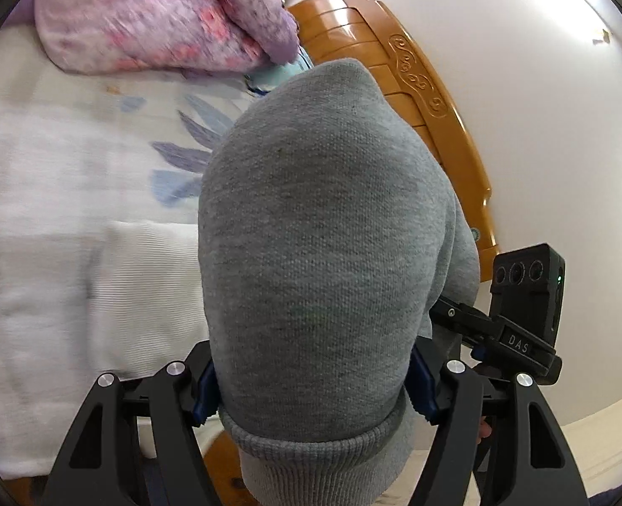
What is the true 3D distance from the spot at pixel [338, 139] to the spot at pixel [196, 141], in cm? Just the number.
60

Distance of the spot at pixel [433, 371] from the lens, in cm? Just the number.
7

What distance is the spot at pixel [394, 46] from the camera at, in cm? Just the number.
84

